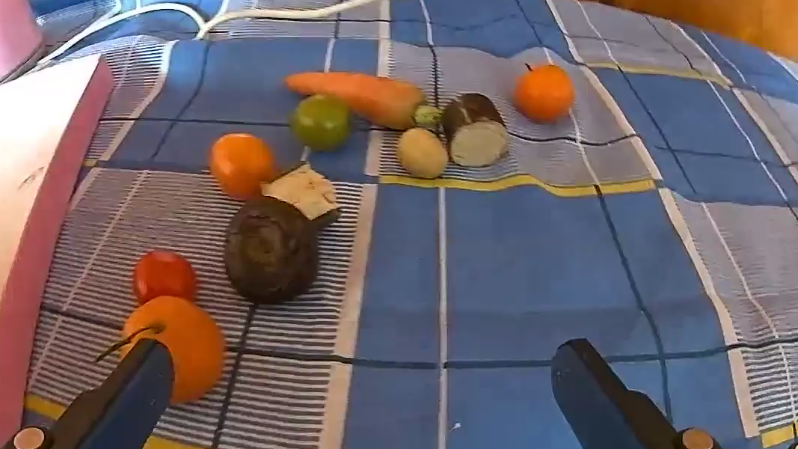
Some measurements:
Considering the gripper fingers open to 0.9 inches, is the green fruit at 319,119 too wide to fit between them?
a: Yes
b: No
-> a
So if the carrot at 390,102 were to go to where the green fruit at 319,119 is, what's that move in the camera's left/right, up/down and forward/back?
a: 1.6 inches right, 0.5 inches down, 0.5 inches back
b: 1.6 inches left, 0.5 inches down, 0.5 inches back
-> b
